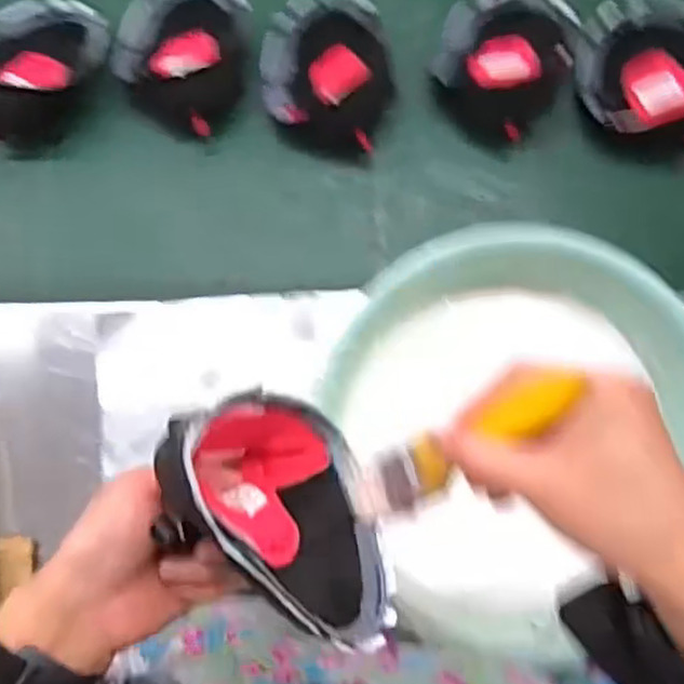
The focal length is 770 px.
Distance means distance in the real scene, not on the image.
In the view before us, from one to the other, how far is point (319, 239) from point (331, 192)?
0.048 m

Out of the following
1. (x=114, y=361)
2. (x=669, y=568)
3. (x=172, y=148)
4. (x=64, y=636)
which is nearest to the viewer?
(x=669, y=568)

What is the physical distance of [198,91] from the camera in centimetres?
70.1

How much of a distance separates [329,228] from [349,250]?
0.093ft

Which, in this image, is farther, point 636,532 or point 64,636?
point 64,636

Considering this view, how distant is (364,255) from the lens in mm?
733

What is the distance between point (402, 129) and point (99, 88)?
27.5 cm

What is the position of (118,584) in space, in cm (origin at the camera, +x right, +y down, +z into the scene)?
(-10.7, 11.6, 37.0)

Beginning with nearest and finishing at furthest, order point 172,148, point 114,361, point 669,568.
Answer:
point 669,568, point 114,361, point 172,148

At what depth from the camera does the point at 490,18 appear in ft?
2.336

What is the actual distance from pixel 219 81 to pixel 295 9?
98 mm

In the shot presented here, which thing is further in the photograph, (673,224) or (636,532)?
(673,224)

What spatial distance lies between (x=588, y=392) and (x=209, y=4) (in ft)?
1.811

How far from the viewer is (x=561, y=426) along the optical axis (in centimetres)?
32.1

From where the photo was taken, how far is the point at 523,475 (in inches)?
12.91

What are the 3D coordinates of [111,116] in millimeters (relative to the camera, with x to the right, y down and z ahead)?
(-211, -207, 710)

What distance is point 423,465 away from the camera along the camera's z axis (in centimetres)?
38.0

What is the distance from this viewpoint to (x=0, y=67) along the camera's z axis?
694 millimetres

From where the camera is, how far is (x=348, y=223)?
727 mm

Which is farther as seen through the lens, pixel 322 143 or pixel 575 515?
pixel 322 143

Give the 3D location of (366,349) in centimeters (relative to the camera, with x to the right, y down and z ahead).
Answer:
(1.9, 0.6, 58.3)

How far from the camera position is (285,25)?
28.06 inches

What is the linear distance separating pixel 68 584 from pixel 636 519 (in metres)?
0.257
